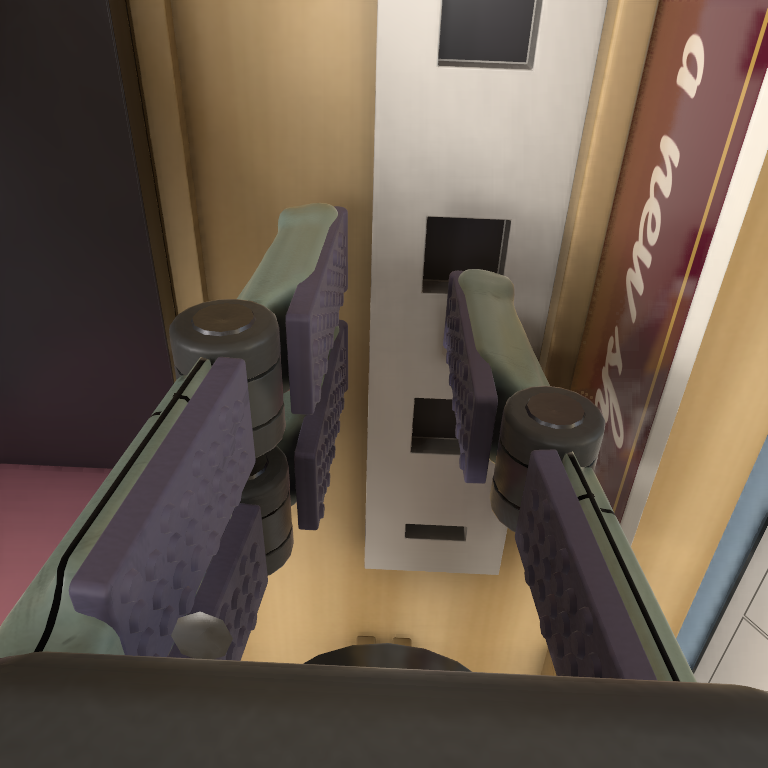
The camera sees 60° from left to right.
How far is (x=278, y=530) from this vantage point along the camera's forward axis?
0.11 metres

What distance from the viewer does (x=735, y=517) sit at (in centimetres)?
24.8

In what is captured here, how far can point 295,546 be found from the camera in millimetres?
250

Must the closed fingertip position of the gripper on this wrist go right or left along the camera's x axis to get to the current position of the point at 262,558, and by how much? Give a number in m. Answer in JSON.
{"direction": "left", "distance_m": 0.021}

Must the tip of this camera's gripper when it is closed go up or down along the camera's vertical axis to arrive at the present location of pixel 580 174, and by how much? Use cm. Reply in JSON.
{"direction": "up", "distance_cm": 4.1}

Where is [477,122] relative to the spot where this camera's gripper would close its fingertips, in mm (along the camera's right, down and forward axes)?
(19, -52, 20)

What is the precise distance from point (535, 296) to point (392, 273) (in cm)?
3.8

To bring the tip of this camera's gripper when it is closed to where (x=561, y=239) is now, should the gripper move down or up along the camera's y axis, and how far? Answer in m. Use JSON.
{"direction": "up", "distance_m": 0.029}

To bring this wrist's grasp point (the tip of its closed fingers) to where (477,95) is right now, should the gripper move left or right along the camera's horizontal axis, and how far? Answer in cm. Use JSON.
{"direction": "right", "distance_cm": 1.9}

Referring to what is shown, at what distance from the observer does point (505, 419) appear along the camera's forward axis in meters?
0.10

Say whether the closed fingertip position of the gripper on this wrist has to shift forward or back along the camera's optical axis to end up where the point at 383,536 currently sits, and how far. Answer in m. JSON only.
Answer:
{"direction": "forward", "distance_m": 0.096}

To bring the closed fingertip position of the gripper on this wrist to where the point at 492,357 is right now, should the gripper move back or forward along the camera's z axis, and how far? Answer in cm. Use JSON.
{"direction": "back", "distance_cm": 2.1}

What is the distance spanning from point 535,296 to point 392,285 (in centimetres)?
3.8

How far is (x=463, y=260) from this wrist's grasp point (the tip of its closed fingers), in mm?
57

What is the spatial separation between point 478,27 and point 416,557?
164 mm

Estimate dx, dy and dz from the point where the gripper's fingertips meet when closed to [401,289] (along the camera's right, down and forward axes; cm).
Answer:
(0.2, -1.8, 4.4)

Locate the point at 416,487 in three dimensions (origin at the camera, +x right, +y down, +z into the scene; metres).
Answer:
(0.011, 0.033, 0.215)

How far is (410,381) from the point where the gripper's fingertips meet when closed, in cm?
6.1

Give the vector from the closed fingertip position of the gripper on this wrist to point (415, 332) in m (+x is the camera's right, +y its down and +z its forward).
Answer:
(0.006, -0.007, 0.051)

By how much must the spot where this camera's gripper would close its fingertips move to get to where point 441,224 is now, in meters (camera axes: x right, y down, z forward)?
(0.013, -0.034, 0.042)
